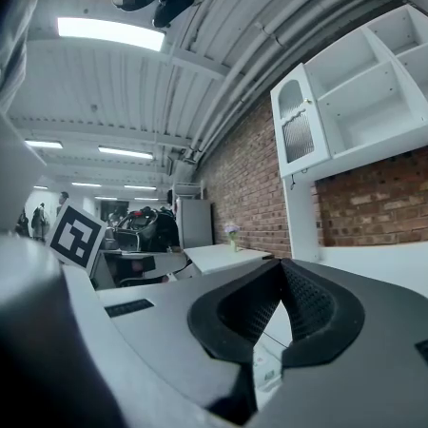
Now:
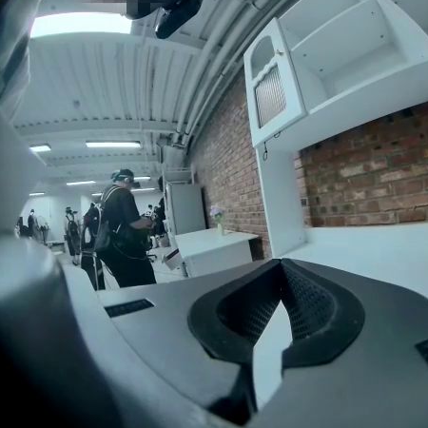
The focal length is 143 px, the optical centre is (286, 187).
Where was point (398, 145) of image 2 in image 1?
[398, 181]
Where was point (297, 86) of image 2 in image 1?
[324, 134]
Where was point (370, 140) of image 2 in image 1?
[376, 175]
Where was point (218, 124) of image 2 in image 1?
[233, 145]
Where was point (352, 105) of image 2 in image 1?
[366, 153]
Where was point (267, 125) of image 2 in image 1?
[296, 161]
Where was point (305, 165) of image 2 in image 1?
[320, 192]
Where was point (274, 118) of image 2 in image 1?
[302, 157]
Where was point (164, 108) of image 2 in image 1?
[179, 125]
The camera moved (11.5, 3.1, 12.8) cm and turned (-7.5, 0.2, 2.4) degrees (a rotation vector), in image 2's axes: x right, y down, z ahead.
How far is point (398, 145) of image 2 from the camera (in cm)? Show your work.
Match in image 1: (398, 181)
Lens distortion: too large to triangulate
Estimated depth ≈ 48.0 cm
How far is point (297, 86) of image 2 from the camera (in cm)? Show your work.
Match in image 1: (324, 134)
Lens distortion: too large to triangulate
Estimated depth ≈ 42.6 cm
